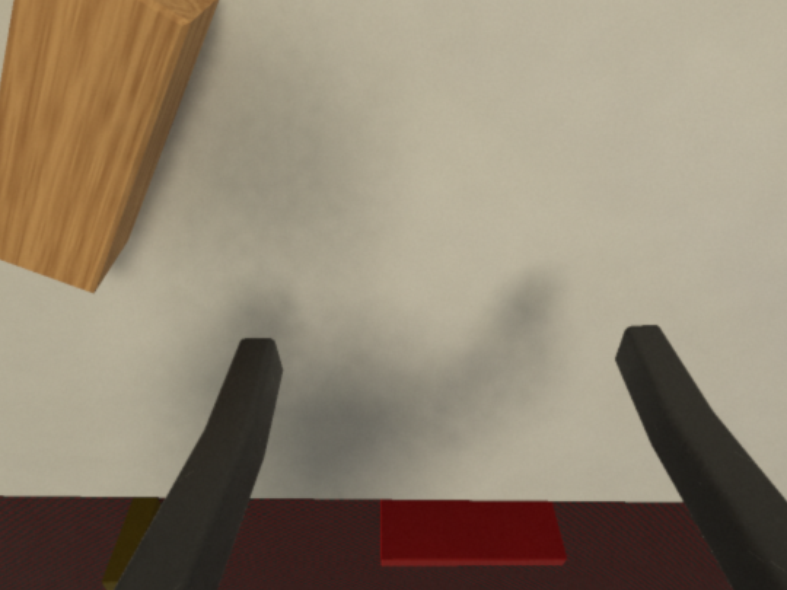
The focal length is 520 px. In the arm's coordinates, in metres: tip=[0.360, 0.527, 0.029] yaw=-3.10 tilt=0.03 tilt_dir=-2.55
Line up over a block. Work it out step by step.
Block: pixel (86, 101)
Spot straight below the gripper: (432, 232)
Error right in the picture ≈ -0.082 m
Error up in the picture ≈ 0.060 m
Picture right, in the arm's axes = (cos(yaw), sin(yaw)) = (cos(-3.10), sin(-3.10)) = (-0.999, -0.042)
Picture up, in the arm's axes = (-sin(yaw), cos(yaw)) = (0.042, -0.999)
Move = error right * picture right + error up * picture up = -0.082 * (-0.999, -0.042) + 0.060 * (0.042, -0.999) = (0.084, -0.056) m
New position = tip + move = (0.360, 0.527) + (0.084, -0.056) = (0.444, 0.471) m
Length of the move = sqrt(0.084^2 + (-0.056)^2) = 0.101 m
Lined up before moving (within 0.02 m)? 0.101 >= 0.02, so no
